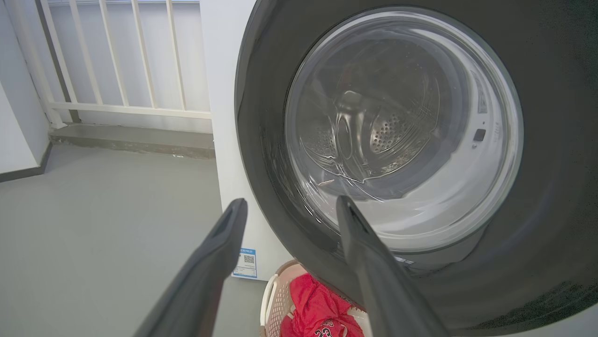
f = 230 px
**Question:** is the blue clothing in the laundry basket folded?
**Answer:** The clothing there is red, not blue

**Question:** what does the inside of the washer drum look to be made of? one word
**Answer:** Metal

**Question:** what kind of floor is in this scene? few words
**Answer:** Smooth grey floor

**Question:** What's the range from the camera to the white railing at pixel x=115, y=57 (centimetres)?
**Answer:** 116.3

